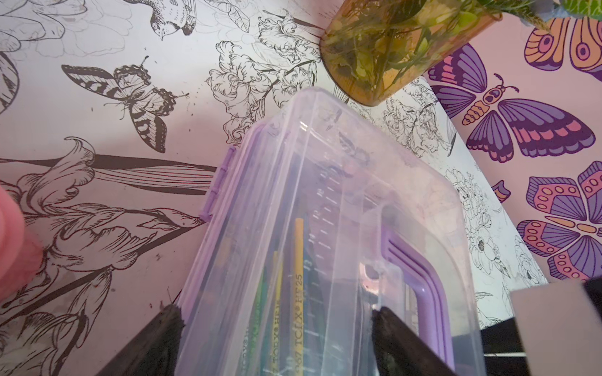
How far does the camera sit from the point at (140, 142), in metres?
0.189

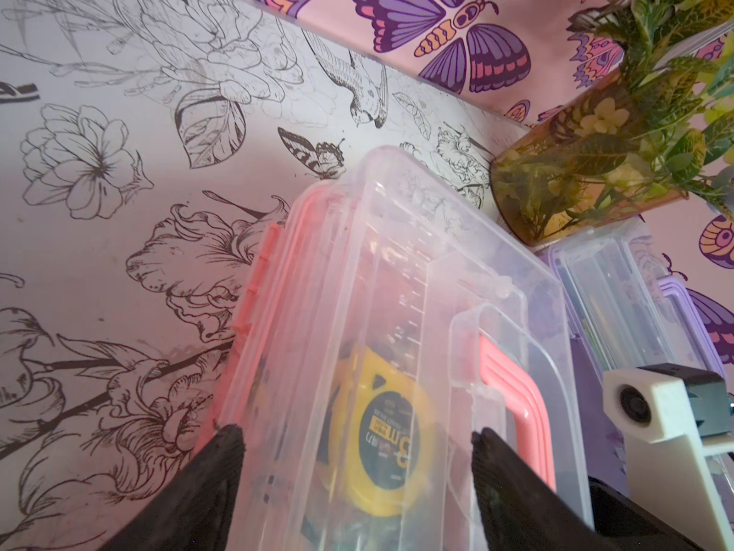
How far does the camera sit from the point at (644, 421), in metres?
0.180

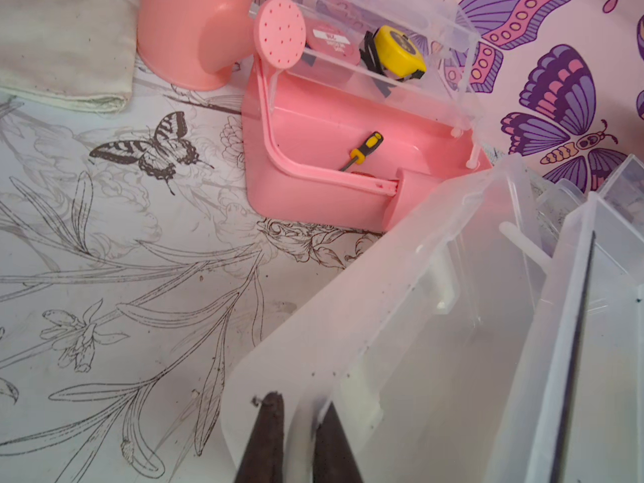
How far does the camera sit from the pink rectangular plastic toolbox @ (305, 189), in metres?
0.261

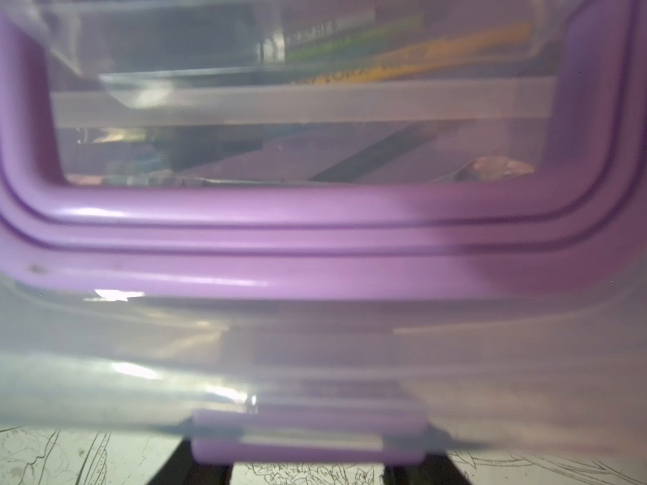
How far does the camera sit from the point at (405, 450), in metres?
0.073

